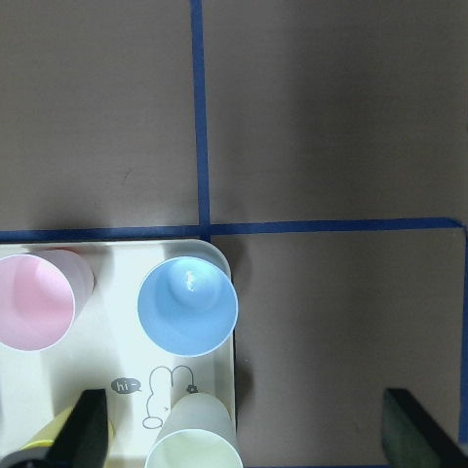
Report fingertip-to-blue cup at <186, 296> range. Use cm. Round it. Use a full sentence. The Euclidean distance from the gripper fingertips to the blue cup at <186, 296> is 25 centimeters.
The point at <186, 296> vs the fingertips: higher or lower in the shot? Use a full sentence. In the shot, the point at <186, 296> appears higher than the fingertips.
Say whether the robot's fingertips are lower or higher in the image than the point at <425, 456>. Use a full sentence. In the image, the robot's fingertips appear higher than the point at <425, 456>.
